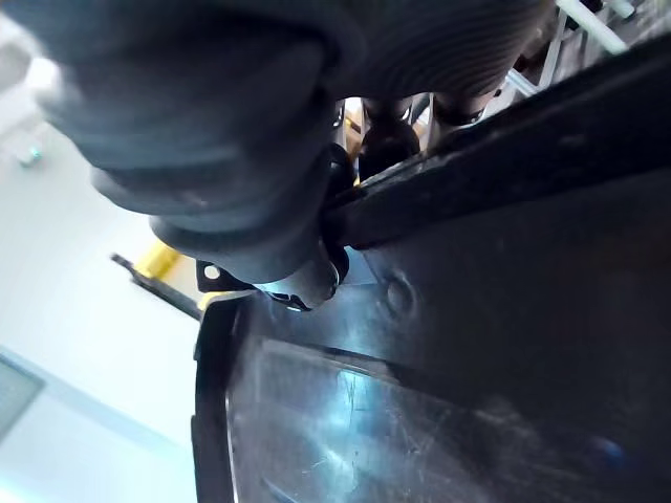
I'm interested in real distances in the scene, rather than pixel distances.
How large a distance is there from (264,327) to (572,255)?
0.156 m

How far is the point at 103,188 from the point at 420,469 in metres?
0.121

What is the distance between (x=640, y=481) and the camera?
0.062m

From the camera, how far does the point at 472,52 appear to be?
6.5 cm

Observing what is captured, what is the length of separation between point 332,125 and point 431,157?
0.023 metres

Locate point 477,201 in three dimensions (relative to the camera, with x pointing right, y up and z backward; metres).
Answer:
(0.034, 0.014, -0.072)

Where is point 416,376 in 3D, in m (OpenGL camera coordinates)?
(0.029, -0.037, -0.102)

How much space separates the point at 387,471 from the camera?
12.0 cm

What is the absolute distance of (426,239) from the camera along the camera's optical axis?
9.0 centimetres

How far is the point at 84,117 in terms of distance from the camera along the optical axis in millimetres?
45

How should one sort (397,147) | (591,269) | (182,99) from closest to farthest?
1. (182,99)
2. (591,269)
3. (397,147)

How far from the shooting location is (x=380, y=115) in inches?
5.06

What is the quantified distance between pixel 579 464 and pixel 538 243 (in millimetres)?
50

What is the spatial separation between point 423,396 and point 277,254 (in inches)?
2.59

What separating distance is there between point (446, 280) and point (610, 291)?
35mm

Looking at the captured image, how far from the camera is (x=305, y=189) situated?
0.230 feet

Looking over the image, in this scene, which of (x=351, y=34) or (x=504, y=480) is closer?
(x=351, y=34)

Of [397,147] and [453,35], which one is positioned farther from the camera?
[397,147]

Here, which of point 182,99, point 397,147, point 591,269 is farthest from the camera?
point 397,147

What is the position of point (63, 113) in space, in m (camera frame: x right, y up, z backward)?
(-0.038, 0.022, -0.046)

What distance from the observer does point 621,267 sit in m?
0.061

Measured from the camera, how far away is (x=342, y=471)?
14.1 cm

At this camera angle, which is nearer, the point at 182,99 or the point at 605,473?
the point at 182,99
